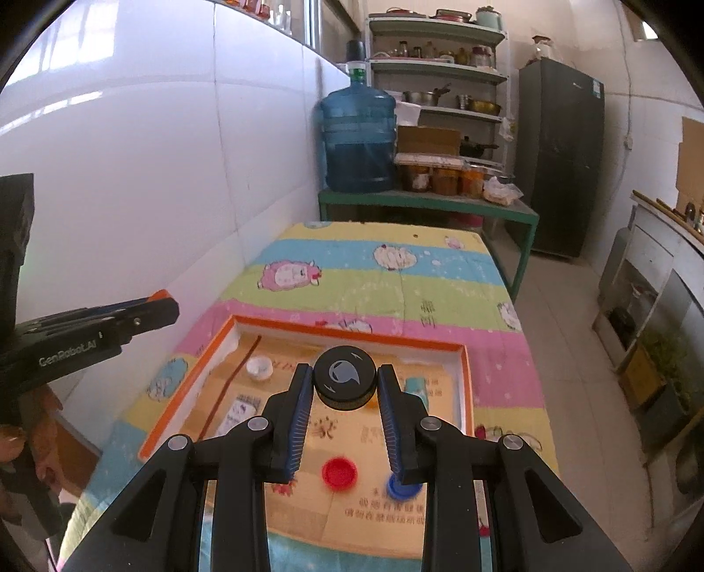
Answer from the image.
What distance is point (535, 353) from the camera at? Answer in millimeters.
948 millimeters

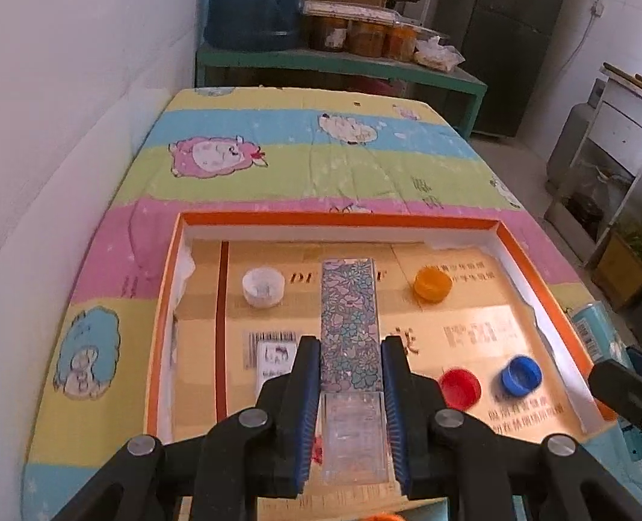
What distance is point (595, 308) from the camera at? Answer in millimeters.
137 millimeters

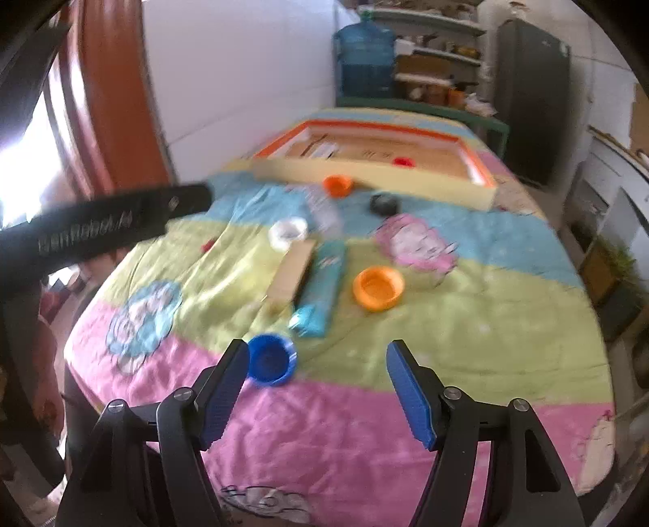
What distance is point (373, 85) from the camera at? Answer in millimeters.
857 millimeters

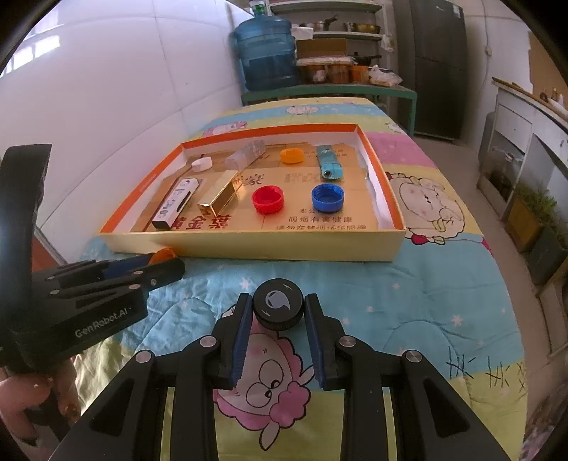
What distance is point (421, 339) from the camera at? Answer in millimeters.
108 millimeters

